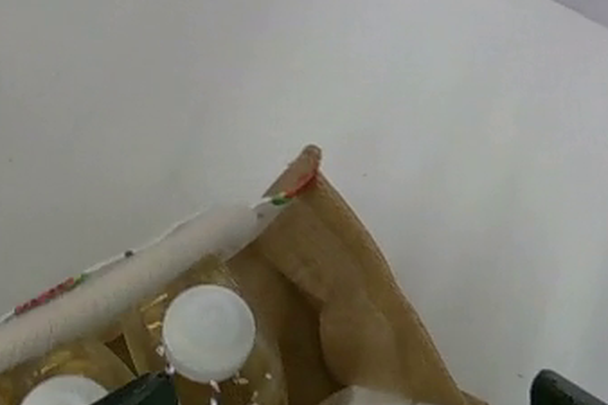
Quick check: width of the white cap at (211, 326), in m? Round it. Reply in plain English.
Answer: A gripper closing on the white cap at (211, 326) needs an opening of about 0.03 m.
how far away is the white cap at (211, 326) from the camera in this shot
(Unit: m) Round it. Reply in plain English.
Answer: Measured from the camera, the white cap at (211, 326) is 0.23 m away.
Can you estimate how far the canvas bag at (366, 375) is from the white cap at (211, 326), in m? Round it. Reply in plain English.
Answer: Straight-line distance, the white cap at (211, 326) to the canvas bag at (366, 375): 0.12 m.
